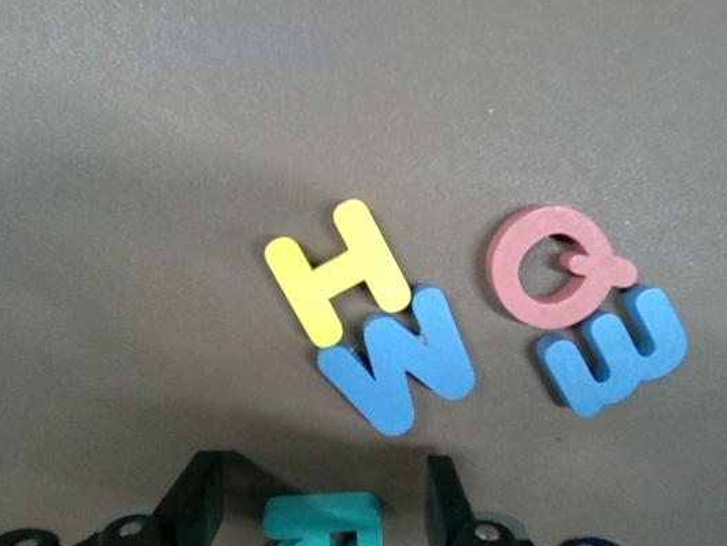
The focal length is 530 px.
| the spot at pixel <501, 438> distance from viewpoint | 15 centimetres |
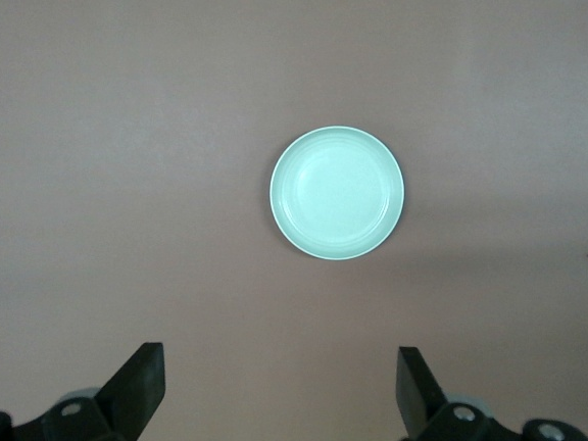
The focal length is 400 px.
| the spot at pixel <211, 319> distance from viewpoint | 64 centimetres |
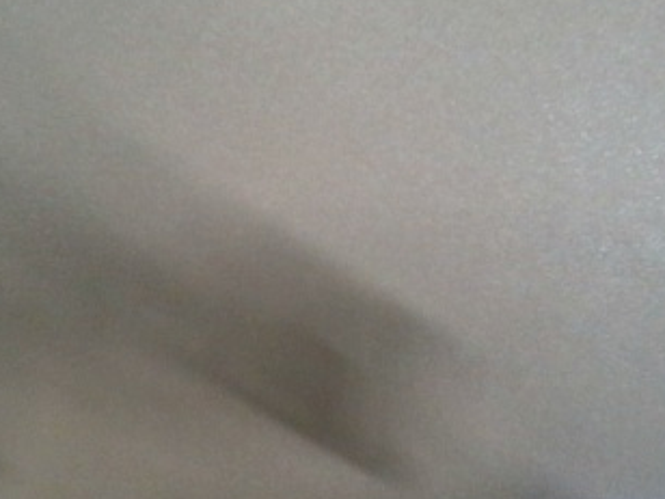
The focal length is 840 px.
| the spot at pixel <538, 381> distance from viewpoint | 19 centimetres |
